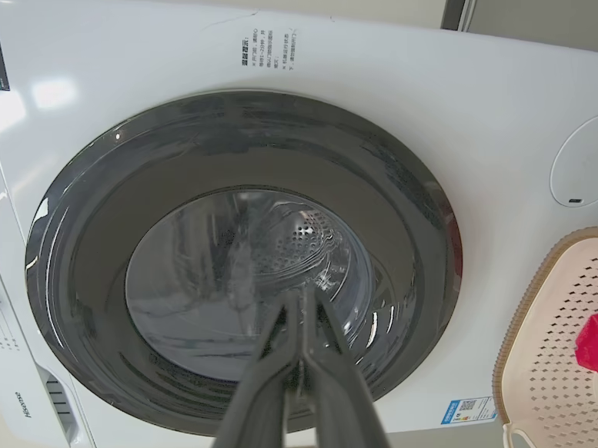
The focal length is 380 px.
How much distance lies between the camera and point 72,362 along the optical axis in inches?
17.63

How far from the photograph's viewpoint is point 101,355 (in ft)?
1.496

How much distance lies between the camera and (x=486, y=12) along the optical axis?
0.828m

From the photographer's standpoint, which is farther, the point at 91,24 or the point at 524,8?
the point at 524,8

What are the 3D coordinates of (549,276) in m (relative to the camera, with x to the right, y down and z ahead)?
(0.297, 0.061, 0.439)

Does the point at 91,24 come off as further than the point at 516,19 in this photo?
No

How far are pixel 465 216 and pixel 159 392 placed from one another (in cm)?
47.6

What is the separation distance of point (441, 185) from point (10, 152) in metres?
0.468

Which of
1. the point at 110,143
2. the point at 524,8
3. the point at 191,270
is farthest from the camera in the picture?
the point at 524,8

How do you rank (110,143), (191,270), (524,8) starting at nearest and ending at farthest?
(110,143), (191,270), (524,8)

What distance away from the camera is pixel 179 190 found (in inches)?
15.15

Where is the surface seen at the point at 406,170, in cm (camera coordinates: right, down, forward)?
(11.4, -5.6, 40.9)

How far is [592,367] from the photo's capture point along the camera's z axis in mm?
475

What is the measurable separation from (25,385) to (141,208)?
0.357 metres

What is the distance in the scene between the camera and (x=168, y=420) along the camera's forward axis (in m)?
0.523

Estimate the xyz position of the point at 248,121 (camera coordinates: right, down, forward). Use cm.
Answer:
(-4.7, -9.4, 36.2)

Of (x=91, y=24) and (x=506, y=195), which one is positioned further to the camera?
(x=506, y=195)

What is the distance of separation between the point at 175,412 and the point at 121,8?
49.6 cm

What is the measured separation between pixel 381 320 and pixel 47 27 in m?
0.472

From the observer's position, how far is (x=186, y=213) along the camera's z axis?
1.424 feet

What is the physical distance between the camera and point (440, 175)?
457 mm

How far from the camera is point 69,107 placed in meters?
0.372

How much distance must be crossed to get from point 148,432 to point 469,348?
1.700 ft
